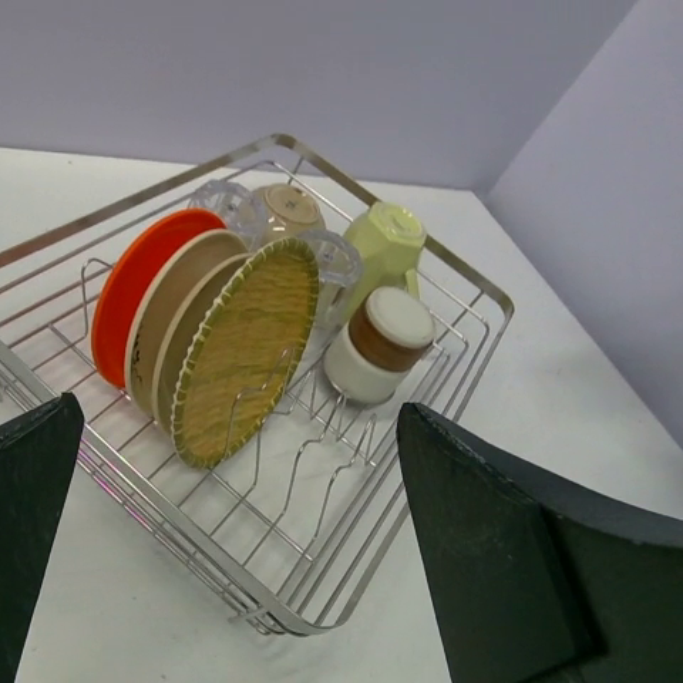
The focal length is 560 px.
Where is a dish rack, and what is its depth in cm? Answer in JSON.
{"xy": [285, 530], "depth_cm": 43.2}
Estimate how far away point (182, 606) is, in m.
0.37
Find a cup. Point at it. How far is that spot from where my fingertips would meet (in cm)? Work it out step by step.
Where the fingertips would meet: at (237, 411), depth ≈ 14.9 cm
Cup: at (390, 333), depth ≈ 45.1 cm
Ahead = object depth − fingertip depth = 45.1 − 14.9 = 30.2 cm
Right of the fingertips ≈ 11.2 cm
Down from the fingertips ≈ -2.7 cm
Total distance = √(ahead² + right² + down²) = √(30.2² + 11.2² + (-2.7)²) = 32.3 cm
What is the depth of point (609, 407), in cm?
68.7
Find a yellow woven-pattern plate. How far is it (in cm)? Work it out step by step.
Pixel: (263, 312)
Edges: (189, 463), (301, 241)
Size in pixels = √((301 − 189)² + (463 − 241)²) = 249 px
Actual size ≈ 17.2 cm
Depth = focal length × actual size ÷ size in pixels = 560 × 17.2 ÷ 249 = 38.7 cm
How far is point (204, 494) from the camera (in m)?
0.43
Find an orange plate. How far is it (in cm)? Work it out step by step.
Pixel: (130, 278)
Edges: (95, 363), (194, 208)
Size in pixels = √((194 − 95)² + (363 − 208)²) = 184 px
Actual size ≈ 13.0 cm
Depth = focal length × actual size ÷ size in pixels = 560 × 13.0 ÷ 184 = 39.6 cm
